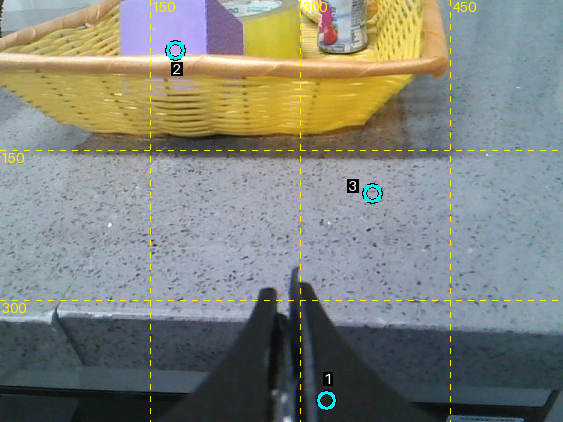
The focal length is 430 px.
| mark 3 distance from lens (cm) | 23.8 |
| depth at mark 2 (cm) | 25.0 |
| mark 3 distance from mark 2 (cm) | 13.8 |
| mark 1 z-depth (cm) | 6.6 |
